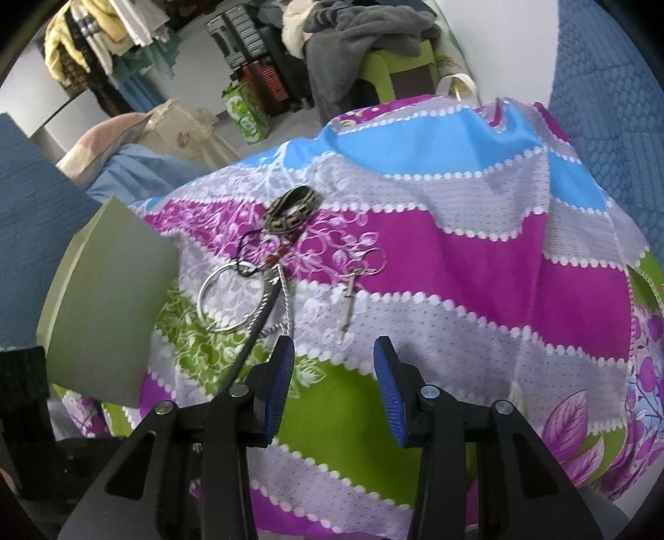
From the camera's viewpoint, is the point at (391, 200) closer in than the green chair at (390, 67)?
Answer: Yes
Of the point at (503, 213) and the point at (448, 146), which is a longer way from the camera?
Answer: point at (448, 146)
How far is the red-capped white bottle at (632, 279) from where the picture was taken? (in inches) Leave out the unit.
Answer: Not visible
